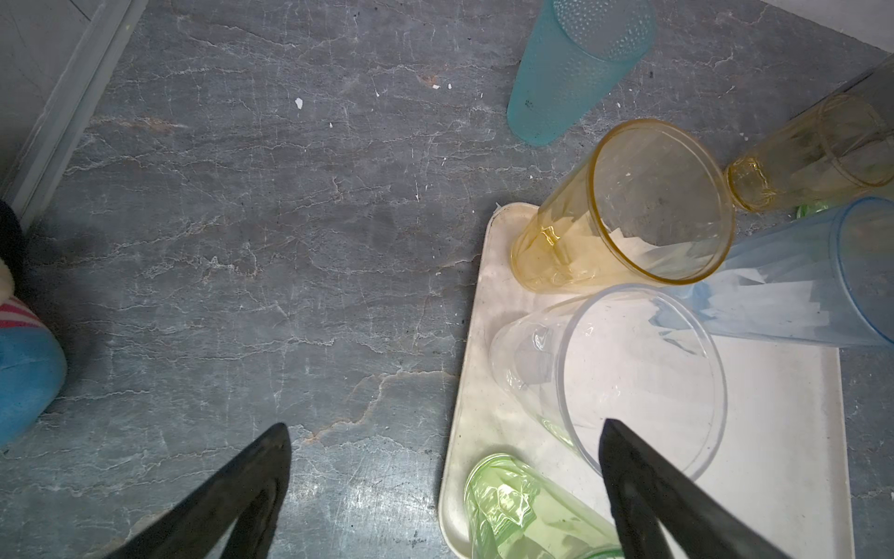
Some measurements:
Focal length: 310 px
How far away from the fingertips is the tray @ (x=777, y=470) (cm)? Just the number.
39.1
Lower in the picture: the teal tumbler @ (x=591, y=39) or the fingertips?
The fingertips.
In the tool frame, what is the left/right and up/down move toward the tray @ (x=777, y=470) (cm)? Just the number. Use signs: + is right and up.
[31.2, -20.5]
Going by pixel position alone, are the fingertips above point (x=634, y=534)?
Yep.
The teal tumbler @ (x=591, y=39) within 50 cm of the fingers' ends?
Yep.
